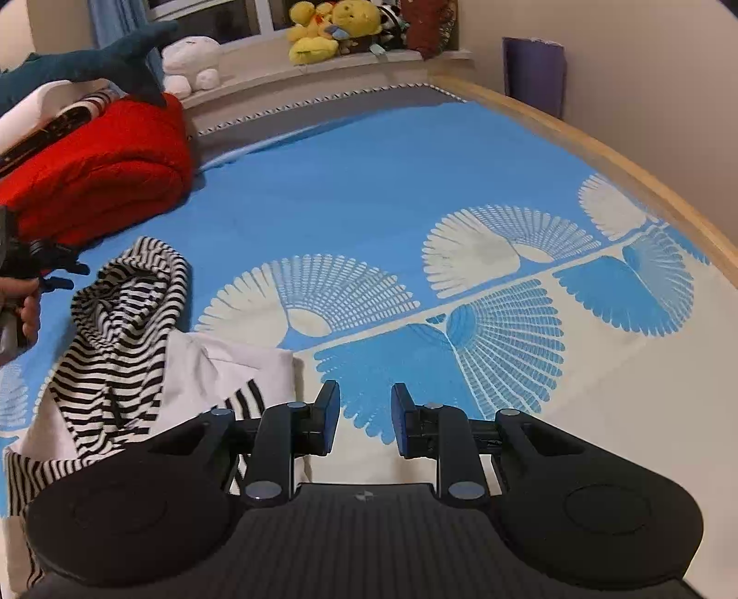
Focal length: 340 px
Looking through the camera, the bed sheet seen at (369, 184) is about 55.7 cm away.
The distance from the camera to the plain white panel seen at (222, 368) comes out to 33.8 cm.
Relative to the camera, the striped garment seen at (120, 323) sits at a depth of 38.8 cm.
The camera sees the spot at pixel (107, 420) at a depth of 28.7 cm.
In this image, the depth of the spot at pixel (187, 408) is roughly 30.4 cm.
